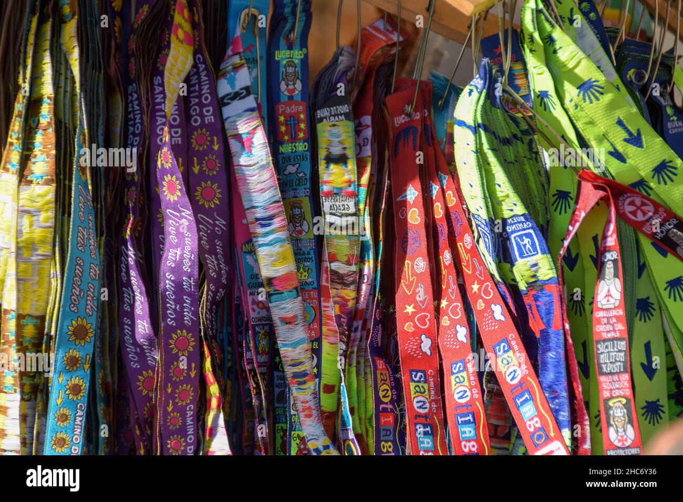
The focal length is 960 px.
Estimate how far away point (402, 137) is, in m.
0.551
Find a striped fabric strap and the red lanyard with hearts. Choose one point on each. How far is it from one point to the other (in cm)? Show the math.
Striped fabric strap: at (269, 241), depth ≈ 49.9 cm
Red lanyard with hearts: at (413, 281), depth ≈ 52.2 cm
Difference in the image plane ≈ 8.0 cm
Depth difference = 52.2 - 49.9 = 2.3 cm
Total distance = sqrt(difference in the image plane^2 + depth difference^2) = sqrt(8.0^2 + 2.3^2) = 8.3 cm
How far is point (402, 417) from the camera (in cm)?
52.5
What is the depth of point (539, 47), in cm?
54.2
